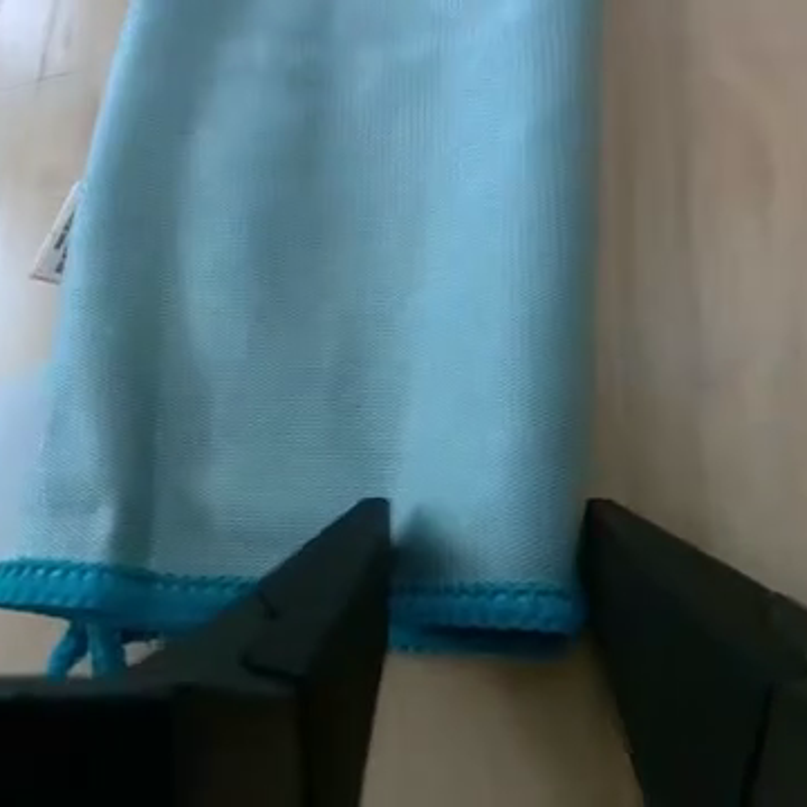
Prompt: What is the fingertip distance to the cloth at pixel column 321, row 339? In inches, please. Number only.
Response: 1.7

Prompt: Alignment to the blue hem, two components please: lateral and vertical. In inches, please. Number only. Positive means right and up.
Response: (-0.3, -0.2)

